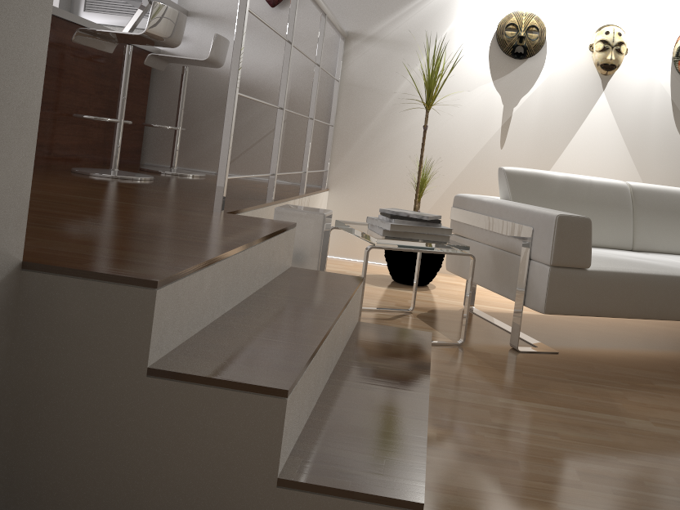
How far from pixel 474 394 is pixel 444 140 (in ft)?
8.39

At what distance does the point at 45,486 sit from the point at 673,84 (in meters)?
4.25

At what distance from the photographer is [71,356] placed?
1.30m

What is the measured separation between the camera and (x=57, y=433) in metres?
1.32

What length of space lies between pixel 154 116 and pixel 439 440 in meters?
3.57

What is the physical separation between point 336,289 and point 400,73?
2.75m

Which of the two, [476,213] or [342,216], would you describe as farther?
[342,216]

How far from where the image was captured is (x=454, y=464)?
70.5 inches

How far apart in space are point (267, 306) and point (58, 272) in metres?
0.65

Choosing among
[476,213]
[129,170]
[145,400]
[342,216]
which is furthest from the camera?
[342,216]

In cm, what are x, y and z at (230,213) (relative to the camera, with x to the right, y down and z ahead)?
(-38, -15, 254)

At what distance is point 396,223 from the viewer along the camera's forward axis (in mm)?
2836

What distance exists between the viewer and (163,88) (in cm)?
480

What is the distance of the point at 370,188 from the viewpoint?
4694 mm

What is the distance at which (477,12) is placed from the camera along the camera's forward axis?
175 inches

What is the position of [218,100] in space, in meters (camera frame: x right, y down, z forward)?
(-0.82, -1.04, 4.76)

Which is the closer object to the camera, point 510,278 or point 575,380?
point 575,380

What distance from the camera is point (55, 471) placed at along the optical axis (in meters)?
1.33

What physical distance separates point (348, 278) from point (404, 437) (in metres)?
0.92

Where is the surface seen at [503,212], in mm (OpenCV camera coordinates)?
(705, -185, 3077)

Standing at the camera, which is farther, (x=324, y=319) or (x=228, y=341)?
(x=324, y=319)

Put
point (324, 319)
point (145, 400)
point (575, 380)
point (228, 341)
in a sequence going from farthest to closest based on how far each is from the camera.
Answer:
point (575, 380)
point (324, 319)
point (228, 341)
point (145, 400)

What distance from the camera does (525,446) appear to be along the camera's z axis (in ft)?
6.41
